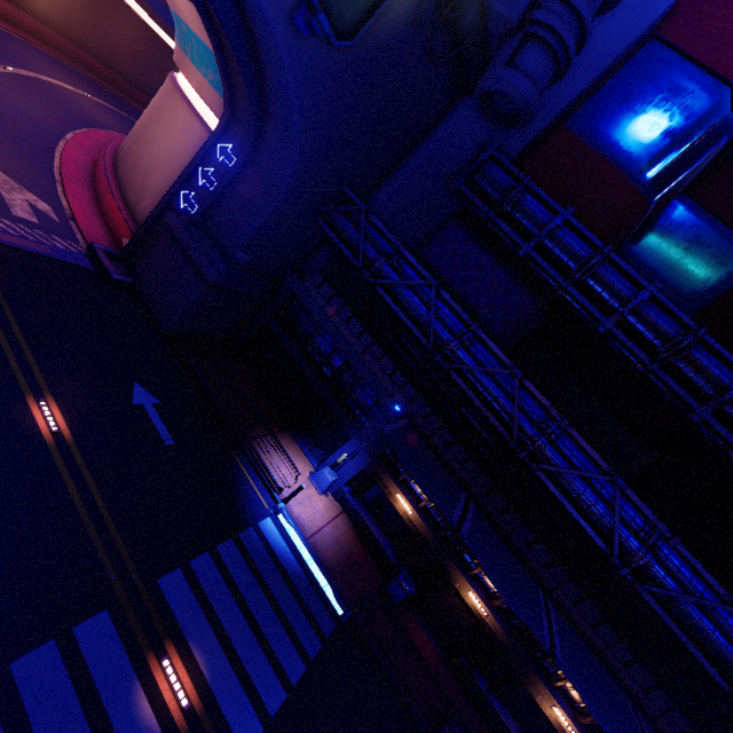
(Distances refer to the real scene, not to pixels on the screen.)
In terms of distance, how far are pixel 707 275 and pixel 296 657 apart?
30407mm

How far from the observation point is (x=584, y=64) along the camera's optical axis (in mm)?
17672

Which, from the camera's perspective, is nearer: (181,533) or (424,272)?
(181,533)

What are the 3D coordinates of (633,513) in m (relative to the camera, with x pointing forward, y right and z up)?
(13.78, 10.06, -5.53)

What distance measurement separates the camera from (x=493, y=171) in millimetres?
18516

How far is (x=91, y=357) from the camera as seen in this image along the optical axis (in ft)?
43.2

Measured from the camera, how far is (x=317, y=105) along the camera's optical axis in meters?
13.4

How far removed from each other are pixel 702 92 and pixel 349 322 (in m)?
20.0

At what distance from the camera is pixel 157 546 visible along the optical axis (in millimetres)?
10359

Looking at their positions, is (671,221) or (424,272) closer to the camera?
(424,272)

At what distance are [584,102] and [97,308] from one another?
25.4 metres

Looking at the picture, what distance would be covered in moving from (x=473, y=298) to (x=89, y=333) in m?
17.4

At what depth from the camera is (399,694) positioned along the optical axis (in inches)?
514

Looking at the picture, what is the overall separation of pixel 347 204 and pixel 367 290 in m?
4.36

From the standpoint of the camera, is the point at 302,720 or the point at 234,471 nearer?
the point at 302,720

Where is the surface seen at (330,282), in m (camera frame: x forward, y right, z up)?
(20.72, -2.04, 4.76)

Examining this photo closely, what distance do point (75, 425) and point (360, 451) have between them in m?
11.2

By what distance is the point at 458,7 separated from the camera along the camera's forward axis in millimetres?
13602

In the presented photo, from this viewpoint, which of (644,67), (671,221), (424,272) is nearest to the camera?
(424,272)

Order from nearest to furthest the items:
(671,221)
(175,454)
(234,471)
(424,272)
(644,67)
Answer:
(175,454) < (234,471) < (424,272) < (644,67) < (671,221)

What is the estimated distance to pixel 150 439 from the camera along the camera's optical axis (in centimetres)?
1270

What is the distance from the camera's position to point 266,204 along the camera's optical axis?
16.0 metres

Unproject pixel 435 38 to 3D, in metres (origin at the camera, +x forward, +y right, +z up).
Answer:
(14.27, 2.70, 12.77)
